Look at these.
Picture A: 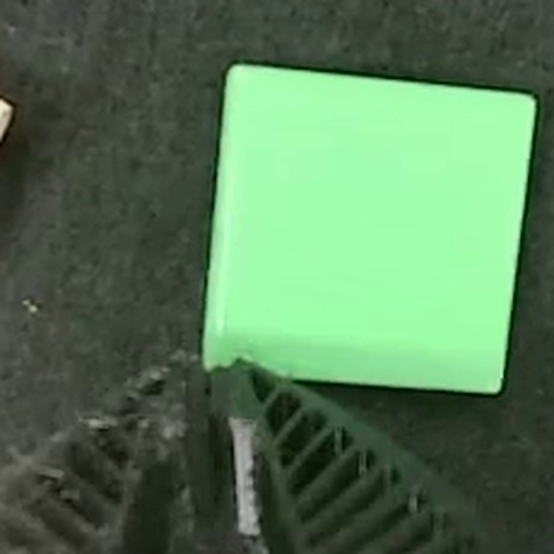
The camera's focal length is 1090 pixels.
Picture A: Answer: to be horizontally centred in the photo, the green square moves left.
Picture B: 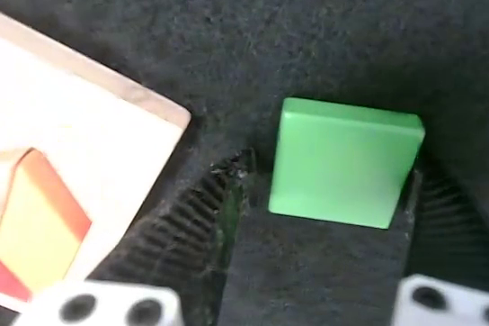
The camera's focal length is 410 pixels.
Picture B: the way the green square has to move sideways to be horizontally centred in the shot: left.
